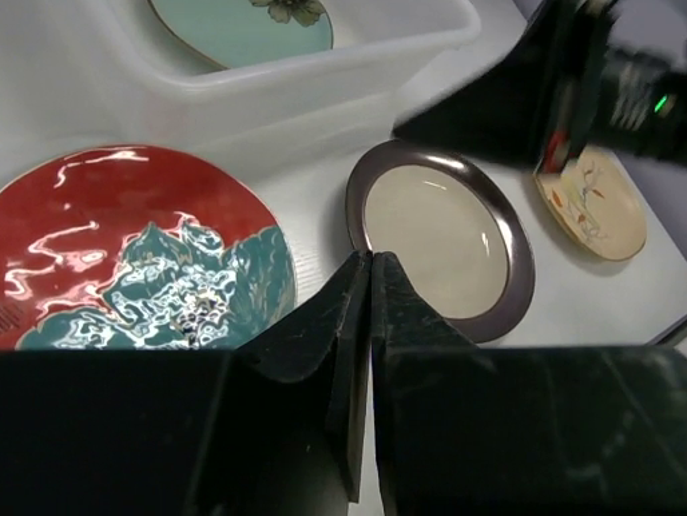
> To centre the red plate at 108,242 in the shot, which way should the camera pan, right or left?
left
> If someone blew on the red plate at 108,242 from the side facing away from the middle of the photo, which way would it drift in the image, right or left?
right
